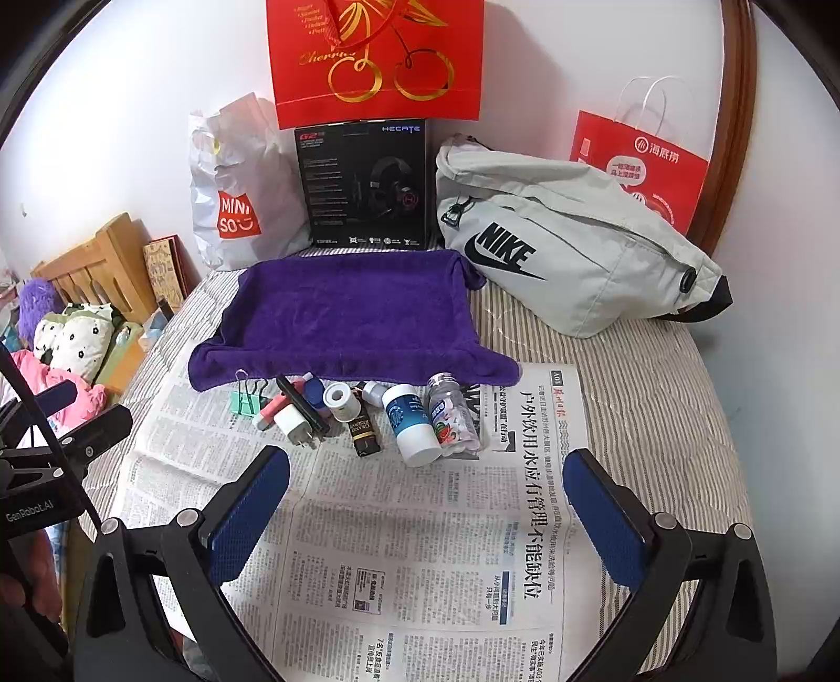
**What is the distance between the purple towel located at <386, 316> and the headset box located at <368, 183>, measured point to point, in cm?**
22.9 cm

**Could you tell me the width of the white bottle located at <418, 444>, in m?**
0.034 m

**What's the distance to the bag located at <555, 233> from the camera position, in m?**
0.350 m

